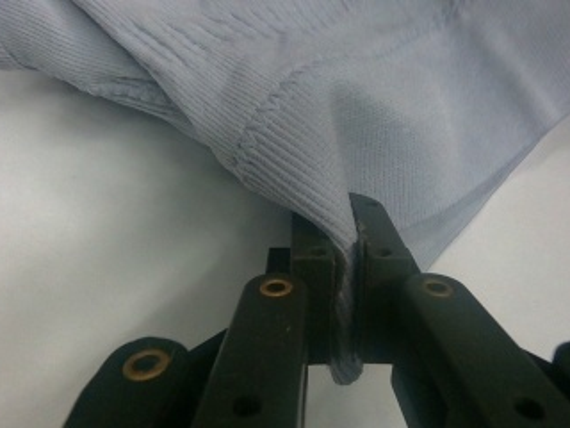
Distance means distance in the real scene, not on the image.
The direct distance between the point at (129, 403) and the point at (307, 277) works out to 3.9 centimetres.
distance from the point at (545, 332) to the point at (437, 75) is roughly 10.1 centimetres
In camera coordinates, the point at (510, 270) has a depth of 13.4 centimetres.
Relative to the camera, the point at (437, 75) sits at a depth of 14.9 centimetres.
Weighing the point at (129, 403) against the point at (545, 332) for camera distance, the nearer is the point at (129, 403).
